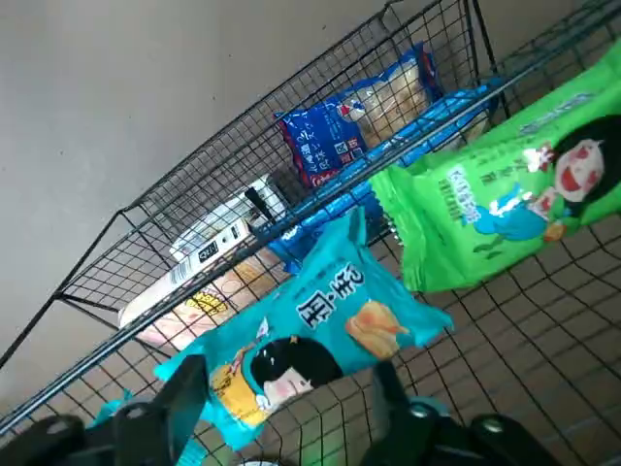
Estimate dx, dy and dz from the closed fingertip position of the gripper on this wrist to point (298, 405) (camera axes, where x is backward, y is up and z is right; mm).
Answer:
(-449, -221, -13)

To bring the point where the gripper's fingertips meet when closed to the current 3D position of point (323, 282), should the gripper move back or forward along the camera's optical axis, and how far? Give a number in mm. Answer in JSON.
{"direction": "back", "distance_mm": 21}

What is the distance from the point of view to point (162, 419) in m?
0.106

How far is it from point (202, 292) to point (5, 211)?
39.2 centimetres

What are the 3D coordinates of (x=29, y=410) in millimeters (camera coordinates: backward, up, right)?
(-175, -82, -132)

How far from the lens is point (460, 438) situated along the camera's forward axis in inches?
3.83

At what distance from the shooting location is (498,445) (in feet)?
0.289

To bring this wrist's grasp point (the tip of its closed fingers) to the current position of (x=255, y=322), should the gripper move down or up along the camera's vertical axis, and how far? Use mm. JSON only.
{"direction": "up", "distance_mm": 20}

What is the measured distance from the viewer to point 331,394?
60.0 centimetres

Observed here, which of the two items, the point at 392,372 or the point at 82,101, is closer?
the point at 392,372

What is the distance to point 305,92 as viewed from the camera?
0.478 m

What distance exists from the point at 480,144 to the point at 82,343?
65.1 cm

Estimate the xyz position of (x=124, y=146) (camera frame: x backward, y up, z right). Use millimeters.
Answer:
(-503, 119, -252)

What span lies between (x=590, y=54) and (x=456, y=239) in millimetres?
480

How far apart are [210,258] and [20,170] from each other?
38.0 centimetres

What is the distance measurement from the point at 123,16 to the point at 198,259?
1.127ft

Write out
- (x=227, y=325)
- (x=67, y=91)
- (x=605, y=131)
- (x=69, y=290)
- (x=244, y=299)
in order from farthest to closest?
(x=69, y=290)
(x=67, y=91)
(x=244, y=299)
(x=227, y=325)
(x=605, y=131)

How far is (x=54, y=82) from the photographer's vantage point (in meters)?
0.483

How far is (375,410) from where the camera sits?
0.128m

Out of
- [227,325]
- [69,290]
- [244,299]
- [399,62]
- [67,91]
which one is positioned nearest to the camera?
[227,325]

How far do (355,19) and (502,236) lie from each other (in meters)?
0.415

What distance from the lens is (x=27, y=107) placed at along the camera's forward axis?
493 millimetres

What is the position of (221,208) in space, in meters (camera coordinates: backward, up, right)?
(-0.469, 0.033, -0.112)

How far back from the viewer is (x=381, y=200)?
0.136 meters

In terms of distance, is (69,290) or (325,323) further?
(69,290)

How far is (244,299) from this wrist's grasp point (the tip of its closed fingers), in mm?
222

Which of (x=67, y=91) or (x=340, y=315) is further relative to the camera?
(x=67, y=91)
